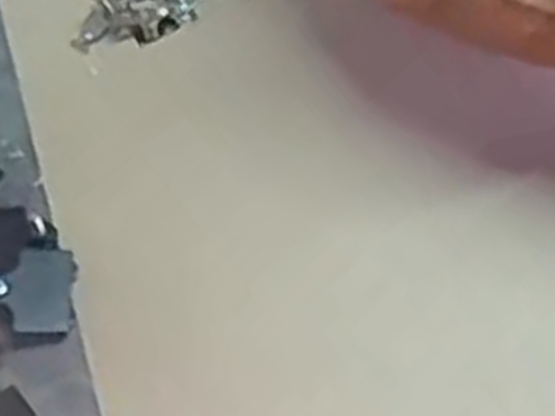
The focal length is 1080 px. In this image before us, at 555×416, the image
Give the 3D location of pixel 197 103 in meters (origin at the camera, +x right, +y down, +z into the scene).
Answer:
(-0.025, -0.032, 0.338)

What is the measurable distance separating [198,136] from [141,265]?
1.81 inches

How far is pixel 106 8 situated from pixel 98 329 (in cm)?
11.1

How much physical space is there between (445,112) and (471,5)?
52 mm

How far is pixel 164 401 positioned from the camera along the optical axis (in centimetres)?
28.5

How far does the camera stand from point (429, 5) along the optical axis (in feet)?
0.919

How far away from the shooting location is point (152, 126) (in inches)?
13.19

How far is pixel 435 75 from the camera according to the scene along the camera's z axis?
323mm

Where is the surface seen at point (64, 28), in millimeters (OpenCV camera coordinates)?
(-68, -58, 353)

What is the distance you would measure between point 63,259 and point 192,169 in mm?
46

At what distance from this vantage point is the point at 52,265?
0.307 metres

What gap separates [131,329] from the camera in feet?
0.982

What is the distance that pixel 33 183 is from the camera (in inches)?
12.87

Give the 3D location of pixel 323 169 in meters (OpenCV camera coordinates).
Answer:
(0.014, -0.012, 0.318)

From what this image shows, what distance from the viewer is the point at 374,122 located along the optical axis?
1.058ft

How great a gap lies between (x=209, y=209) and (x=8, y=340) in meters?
0.065

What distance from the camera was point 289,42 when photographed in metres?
0.343

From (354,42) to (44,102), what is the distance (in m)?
0.098

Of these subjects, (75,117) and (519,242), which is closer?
(519,242)
